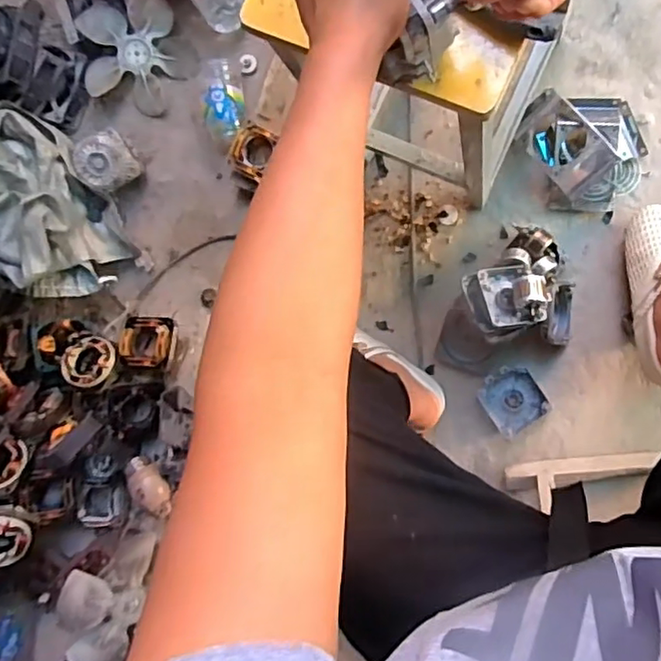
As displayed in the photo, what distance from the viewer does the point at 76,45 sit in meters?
0.98

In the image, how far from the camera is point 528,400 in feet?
2.80

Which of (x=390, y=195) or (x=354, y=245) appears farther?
(x=390, y=195)

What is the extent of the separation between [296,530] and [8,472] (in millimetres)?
807

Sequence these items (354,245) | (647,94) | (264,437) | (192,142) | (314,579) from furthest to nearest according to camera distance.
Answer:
(192,142) > (647,94) > (354,245) > (264,437) > (314,579)

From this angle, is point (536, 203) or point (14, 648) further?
point (14, 648)

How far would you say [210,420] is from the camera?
29.8cm

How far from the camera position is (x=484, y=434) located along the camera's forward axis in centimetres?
86.9

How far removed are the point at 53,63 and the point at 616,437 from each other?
103.7 centimetres

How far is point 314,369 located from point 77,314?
2.737 ft

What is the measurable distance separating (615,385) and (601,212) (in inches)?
10.10

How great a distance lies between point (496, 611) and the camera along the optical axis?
260 millimetres

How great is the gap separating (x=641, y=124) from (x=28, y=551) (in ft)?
3.59

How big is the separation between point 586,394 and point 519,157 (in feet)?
1.20

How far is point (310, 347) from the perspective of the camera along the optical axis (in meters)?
0.31

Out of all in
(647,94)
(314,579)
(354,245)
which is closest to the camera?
(314,579)

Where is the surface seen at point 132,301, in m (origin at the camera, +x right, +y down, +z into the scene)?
(-0.313, -0.055, 1.018)

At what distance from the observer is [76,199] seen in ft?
3.18

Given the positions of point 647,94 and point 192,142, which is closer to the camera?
point 647,94

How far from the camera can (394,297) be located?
0.91m

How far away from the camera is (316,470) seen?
0.28 metres

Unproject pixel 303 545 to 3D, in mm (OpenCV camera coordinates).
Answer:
(-8, 88, 260)

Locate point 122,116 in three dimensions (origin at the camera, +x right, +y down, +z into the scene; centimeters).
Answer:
(-33.1, -35.5, 98.6)
